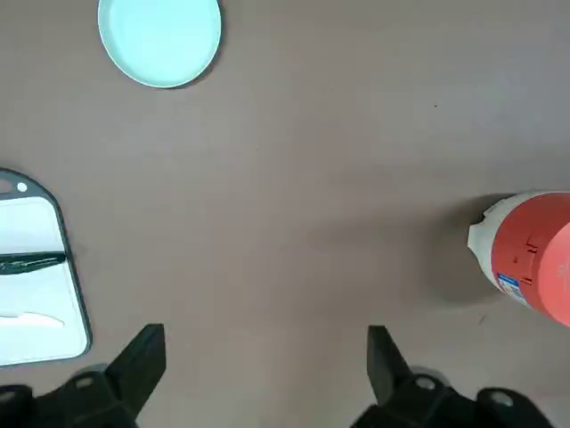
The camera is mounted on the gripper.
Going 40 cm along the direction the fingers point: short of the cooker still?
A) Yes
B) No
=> B) No
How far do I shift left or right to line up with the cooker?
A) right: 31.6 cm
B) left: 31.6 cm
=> A) right: 31.6 cm
